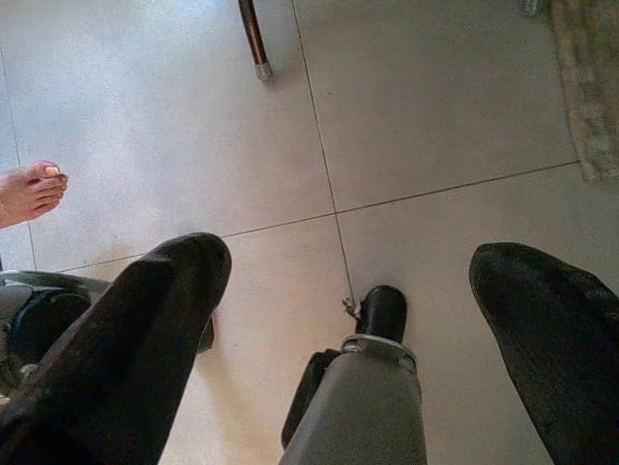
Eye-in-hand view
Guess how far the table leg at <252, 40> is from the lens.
0.60 m

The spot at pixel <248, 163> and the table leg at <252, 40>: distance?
0.19 m

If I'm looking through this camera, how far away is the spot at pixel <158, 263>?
0.08 m

